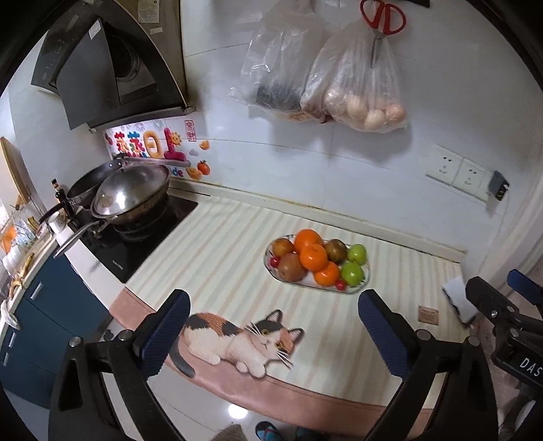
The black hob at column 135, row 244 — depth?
Its depth is about 58.5 centimetres.
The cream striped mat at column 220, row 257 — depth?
Its depth is about 55.7 centimetres.
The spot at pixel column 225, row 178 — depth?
Its depth is about 70.3 centimetres.
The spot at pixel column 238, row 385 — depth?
Its depth is about 32.1 centimetres.
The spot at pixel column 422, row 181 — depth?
Its depth is about 43.0 centimetres.
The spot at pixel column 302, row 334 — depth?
Its depth is about 40.2 centimetres.
